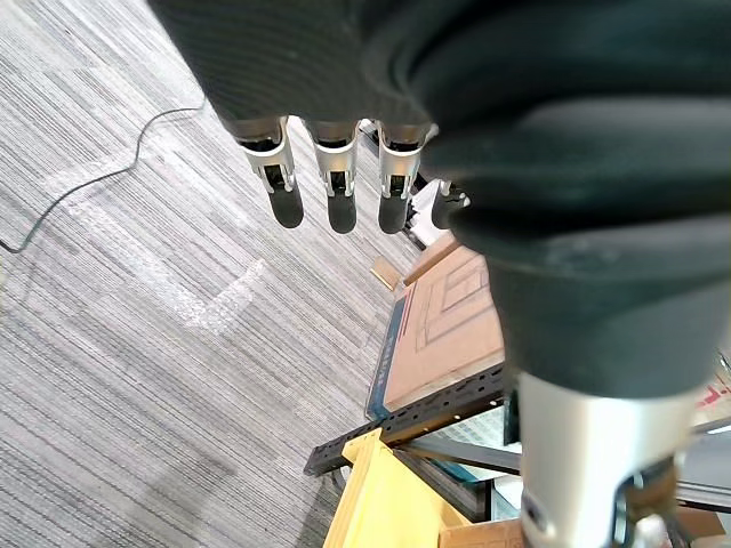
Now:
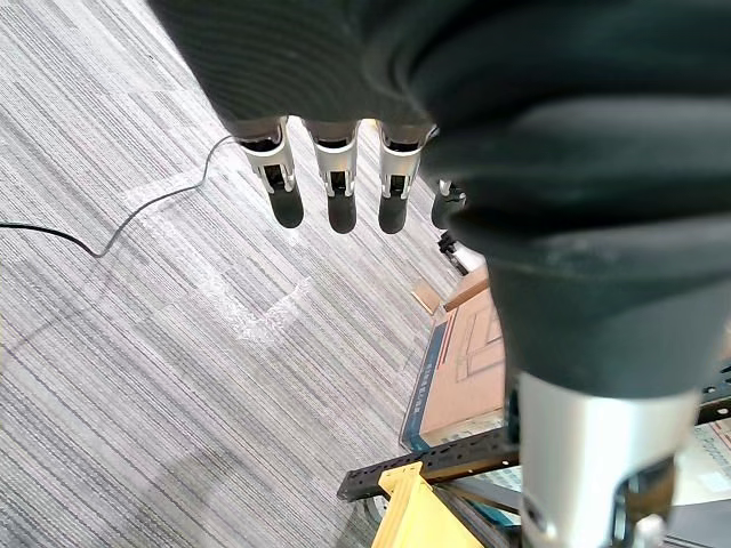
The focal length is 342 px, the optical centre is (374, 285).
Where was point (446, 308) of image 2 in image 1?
[405, 283]
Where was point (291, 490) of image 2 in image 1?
[255, 471]
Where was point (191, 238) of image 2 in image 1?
[125, 224]
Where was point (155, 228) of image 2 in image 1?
[83, 215]
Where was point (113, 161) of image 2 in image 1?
[29, 145]
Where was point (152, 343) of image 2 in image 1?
[89, 336]
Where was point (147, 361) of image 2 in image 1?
[85, 355]
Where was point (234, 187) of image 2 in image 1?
[171, 169]
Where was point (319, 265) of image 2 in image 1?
[271, 246]
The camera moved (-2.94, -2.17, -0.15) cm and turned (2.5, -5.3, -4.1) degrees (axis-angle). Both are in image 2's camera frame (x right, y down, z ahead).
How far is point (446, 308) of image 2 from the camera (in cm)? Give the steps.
In image 1: (405, 283)
Lens distortion: small
Without the rotation = (405, 283) rotated by (-2.5, 5.3, 4.1) degrees = (437, 301)
Shift in x = 437 - 446 = -9 px, too small to triangulate
Depth by eye: about 119.2 cm
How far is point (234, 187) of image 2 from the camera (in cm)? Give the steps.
In image 1: (171, 169)
Lens distortion: small
Without the rotation = (171, 169) rotated by (-2.5, 5.3, 4.1) degrees = (222, 178)
Shift in x = 222 - 234 = -12 px
Pixels from centre = 222 - 374 = -152 px
Depth = (focal length * move right - pixels from centre * move ahead) / shift = (342 * (-2.94) - (-152) * (-0.15)) / (-12) = (-1005.48 - 22.8) / (-12) = -1028.28 / (-12) = 85.7 cm
